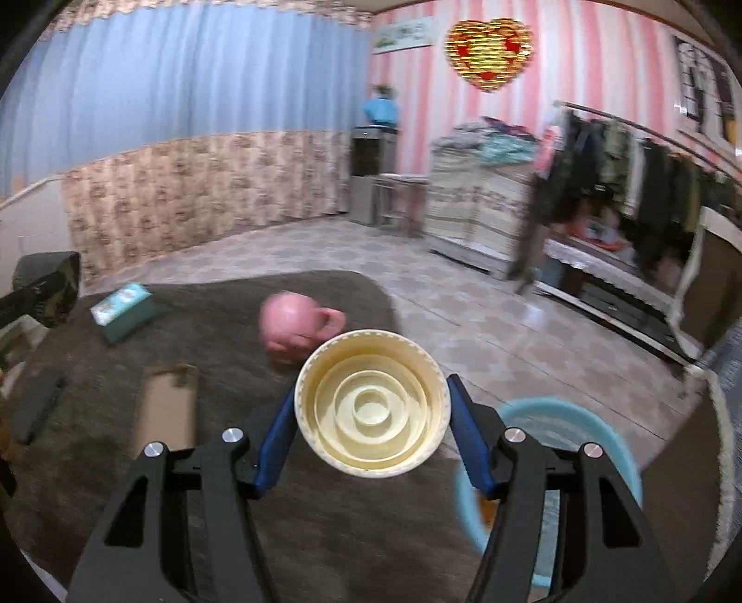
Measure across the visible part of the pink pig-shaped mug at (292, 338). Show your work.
Physical size ≈ 9.1 cm
Edges: (281, 362), (311, 298)
Apparent size = √((311 - 281)² + (362 - 298)²) = 71 px
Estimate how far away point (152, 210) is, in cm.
169.9
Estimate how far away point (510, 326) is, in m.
1.386
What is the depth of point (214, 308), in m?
0.432
